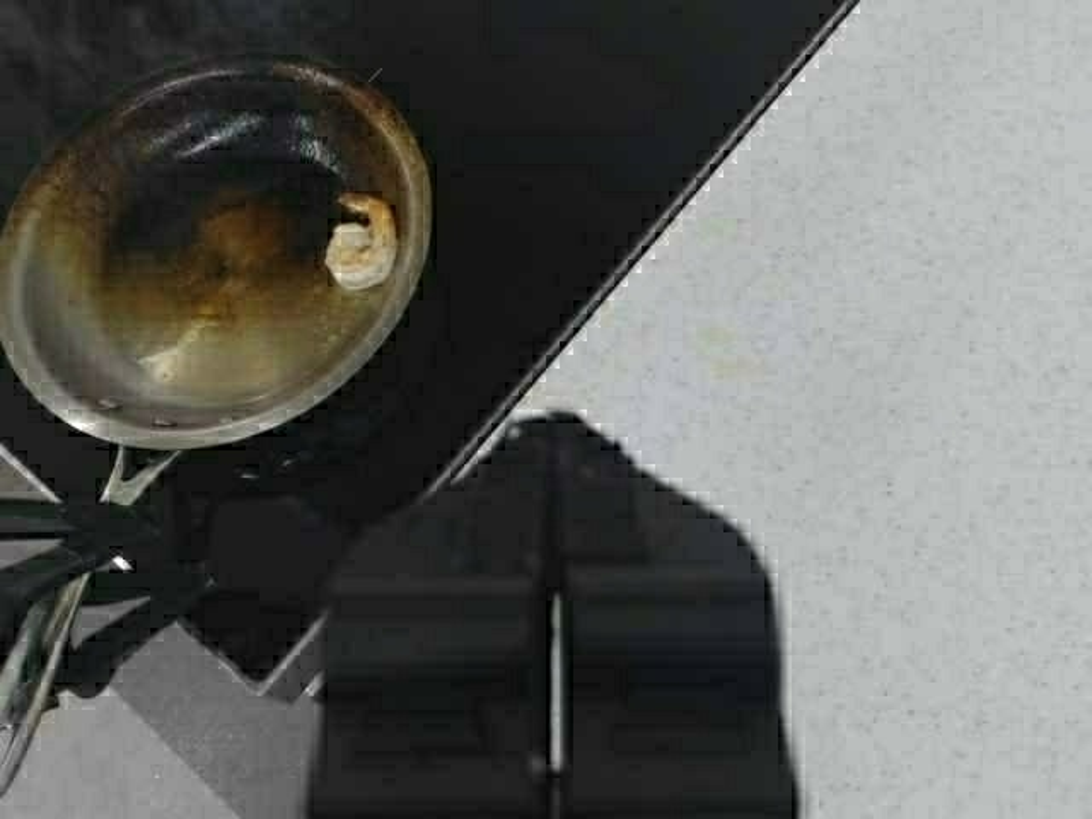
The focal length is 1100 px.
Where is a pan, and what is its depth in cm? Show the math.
Pixel: (214, 255)
Endpoints: (22, 383), (407, 126)
Apparent size = √((407 - 22)² + (383 - 126)²) = 463 px
Real size ≈ 19.8 cm
Distance = focal length · real size / apparent size = 1100 · 19.8 / 463 = 47.0 cm
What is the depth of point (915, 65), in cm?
49.1
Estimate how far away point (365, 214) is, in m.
0.491
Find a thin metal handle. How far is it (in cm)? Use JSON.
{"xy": [31, 664], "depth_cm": 39.0}
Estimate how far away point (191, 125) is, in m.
0.510
